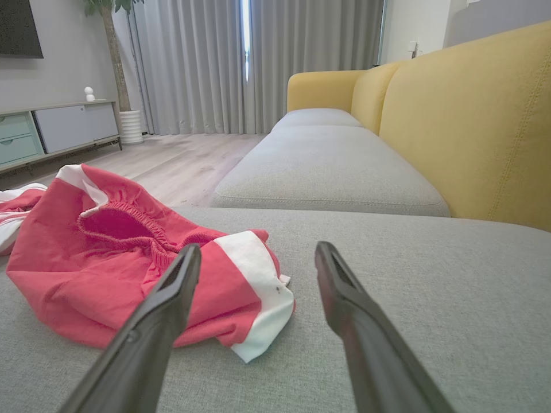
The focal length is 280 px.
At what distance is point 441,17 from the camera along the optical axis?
5.431 feet

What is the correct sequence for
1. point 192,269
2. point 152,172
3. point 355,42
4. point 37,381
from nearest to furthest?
point 192,269, point 37,381, point 152,172, point 355,42

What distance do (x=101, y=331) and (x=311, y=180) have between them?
0.557 meters

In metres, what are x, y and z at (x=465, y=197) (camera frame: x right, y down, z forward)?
(0.404, -0.019, 0.631)

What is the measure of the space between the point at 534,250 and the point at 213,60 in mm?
3826

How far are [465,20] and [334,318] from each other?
1.803 m

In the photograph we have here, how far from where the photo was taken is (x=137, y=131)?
3.188m

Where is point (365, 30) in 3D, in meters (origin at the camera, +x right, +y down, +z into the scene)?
(0.980, -1.917, 3.281)

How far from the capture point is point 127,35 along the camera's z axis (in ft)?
11.185

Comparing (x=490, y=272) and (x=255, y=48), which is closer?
(x=490, y=272)

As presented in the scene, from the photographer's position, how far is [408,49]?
220.2cm

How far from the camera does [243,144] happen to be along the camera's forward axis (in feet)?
10.063

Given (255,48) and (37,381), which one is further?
(255,48)

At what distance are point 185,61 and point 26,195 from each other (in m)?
3.679

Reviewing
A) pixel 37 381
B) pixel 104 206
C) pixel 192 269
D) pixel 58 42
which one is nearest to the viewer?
pixel 192 269

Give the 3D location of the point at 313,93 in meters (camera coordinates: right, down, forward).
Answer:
(0.343, -1.051, 2.751)

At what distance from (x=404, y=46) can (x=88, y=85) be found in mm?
2981

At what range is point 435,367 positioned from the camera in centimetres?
20.0

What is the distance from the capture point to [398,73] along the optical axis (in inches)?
53.35

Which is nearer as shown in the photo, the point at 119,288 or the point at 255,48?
the point at 119,288

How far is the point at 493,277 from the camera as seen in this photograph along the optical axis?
0.986 feet

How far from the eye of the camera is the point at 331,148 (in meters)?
0.957

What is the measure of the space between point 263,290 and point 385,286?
0.135 meters
